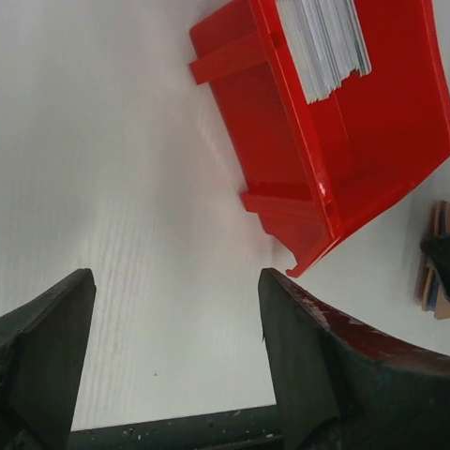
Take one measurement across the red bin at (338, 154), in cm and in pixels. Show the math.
Actual size: about 13.0 cm
Opposite edges: (235, 149), (442, 69)
Size in pixels = sqrt((442 - 235)^2 + (149 - 69)^2) = 222 px
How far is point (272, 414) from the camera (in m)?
0.32
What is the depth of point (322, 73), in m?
0.20
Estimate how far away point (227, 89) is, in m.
0.24
